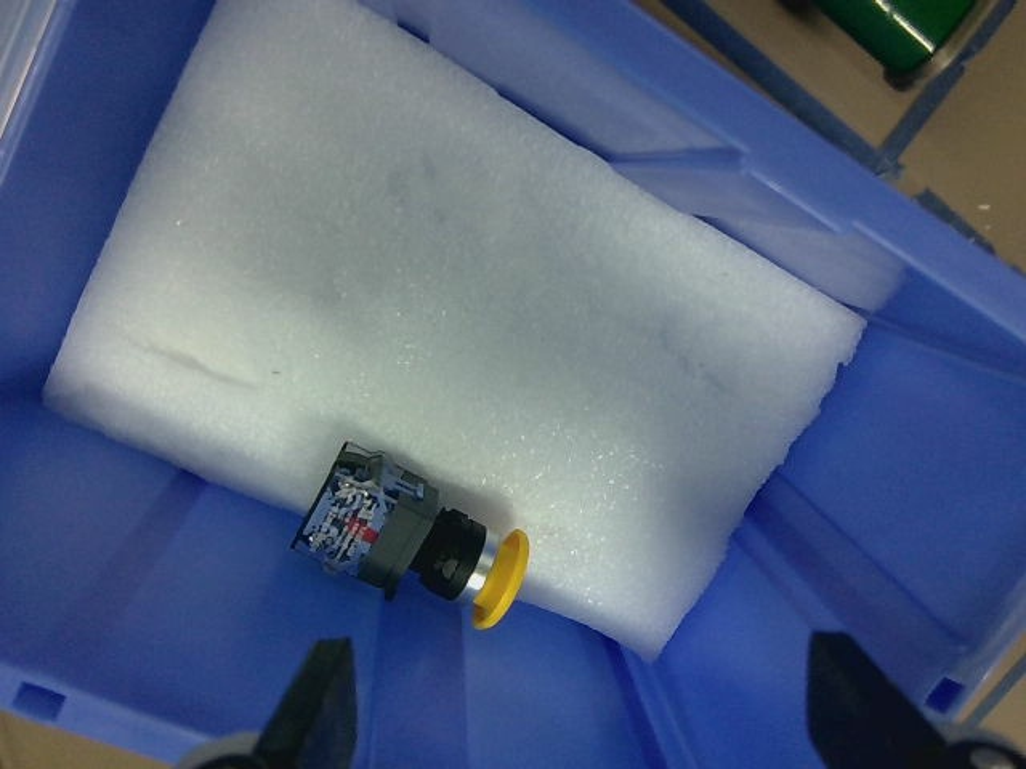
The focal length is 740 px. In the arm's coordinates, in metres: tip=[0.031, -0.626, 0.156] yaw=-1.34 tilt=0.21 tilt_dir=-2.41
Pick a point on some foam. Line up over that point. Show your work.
Foam: at (361, 252)
Where the gripper would land: (516, 443)
Error right in the picture ~ -0.054 m
Error up in the picture ~ 0.073 m
Picture right, in the arm's axes = (cos(yaw), sin(yaw)) = (cos(-1.34), sin(-1.34)) = (0.229, -0.973)
Picture up, in the arm's axes = (-sin(yaw), cos(yaw)) = (0.973, 0.229)
Move = error right * picture right + error up * picture up = -0.054 * (0.229, -0.973) + 0.073 * (0.973, 0.229) = (0.059, 0.069) m
New position = tip + move = (0.031, -0.626) + (0.059, 0.069) = (0.090, -0.557) m
Length of the move = sqrt(0.059**2 + 0.069**2) = 0.091 m
Already lined up (within 0.02 m)? 0.091 >= 0.02, so no
